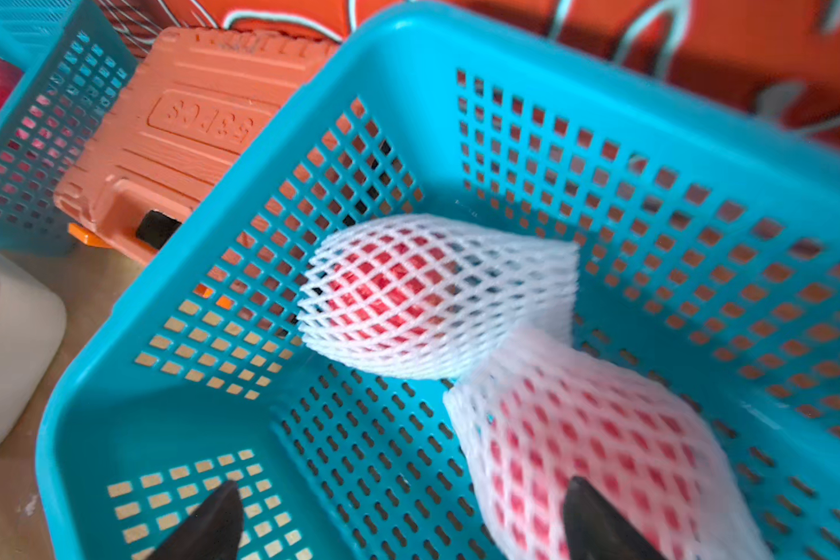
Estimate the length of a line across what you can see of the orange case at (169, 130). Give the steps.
Physical span ≈ 20.0 cm
Edges: (84, 226), (258, 31)
Span in pixels = sqrt((258 - 84)^2 + (226 - 31)^2) = 261 px
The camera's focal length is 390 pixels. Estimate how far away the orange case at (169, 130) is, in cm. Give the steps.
Distance = focal length * physical span / span in pixels = 390 * 20.0 / 261 = 29.9 cm
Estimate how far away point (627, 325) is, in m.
0.200
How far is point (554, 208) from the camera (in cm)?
19.3
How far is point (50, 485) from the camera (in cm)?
15.9
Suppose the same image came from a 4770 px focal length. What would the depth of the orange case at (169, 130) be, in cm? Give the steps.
Distance = focal length * physical span / span in pixels = 4770 * 20.0 / 261 = 365.5 cm
